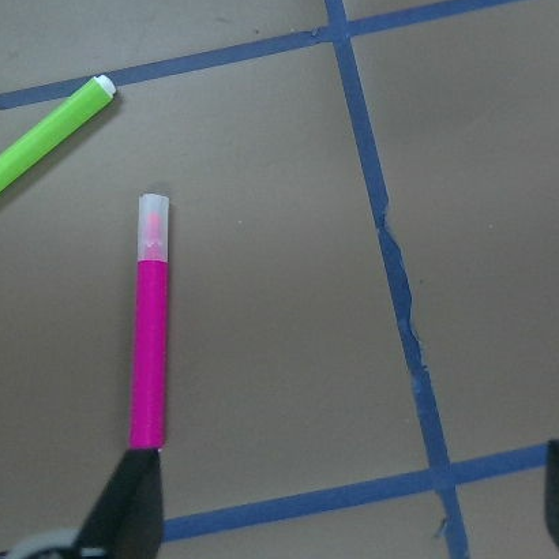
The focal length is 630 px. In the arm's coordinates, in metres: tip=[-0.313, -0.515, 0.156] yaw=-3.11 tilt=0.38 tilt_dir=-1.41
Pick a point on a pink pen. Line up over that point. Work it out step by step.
Pink pen: at (150, 351)
Spot straight below the gripper: (347, 434)
Offset right in the image ≈ -0.096 m
Offset up in the image ≈ 0.042 m
Image right, in the arm's axes = (cos(yaw), sin(yaw)) = (cos(-3.11), sin(-3.11)) = (-1.000, -0.032)
Image up, in the arm's axes = (-sin(yaw), cos(yaw)) = (0.032, -1.000)
Move = offset right · image right + offset up · image up = -0.096 · (-1.000, -0.032) + 0.042 · (0.032, -1.000) = (0.097, -0.039) m
New position = tip + move = (-0.313, -0.515) + (0.097, -0.039) = (-0.216, -0.554) m
Distance to move = √(0.097² + (-0.039)²) = 0.105 m
Lined up before the move (within 0.02 m)? 0.105 ≥ 0.02, so no
